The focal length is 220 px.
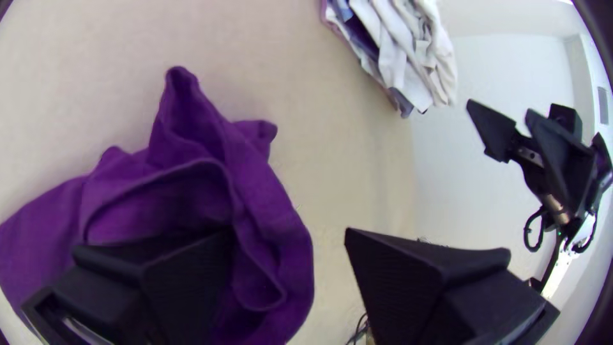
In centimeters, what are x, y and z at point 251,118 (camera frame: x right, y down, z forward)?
(-4.0, -5.9, 21.6)

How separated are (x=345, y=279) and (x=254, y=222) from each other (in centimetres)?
30.9

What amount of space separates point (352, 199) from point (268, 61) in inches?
9.39

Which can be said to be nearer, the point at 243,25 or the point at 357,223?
the point at 243,25

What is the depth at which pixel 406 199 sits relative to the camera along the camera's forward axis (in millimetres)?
524

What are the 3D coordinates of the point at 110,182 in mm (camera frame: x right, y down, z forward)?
(-118, 4, 108)

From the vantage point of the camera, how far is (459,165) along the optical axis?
679 mm

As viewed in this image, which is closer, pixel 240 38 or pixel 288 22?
pixel 240 38

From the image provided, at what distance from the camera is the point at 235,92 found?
20.1 cm

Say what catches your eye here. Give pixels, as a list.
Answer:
- purple-looking shirt [269, 192]

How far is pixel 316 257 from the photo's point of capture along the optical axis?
0.291 m

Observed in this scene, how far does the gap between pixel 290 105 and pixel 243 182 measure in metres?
0.171

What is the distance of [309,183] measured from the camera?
0.275 m

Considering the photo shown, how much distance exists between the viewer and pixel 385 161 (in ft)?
1.390

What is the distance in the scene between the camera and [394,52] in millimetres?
276

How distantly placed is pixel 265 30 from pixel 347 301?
1.483 feet

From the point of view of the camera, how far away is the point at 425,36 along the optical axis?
243 millimetres

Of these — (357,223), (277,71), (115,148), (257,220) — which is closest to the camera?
(257,220)
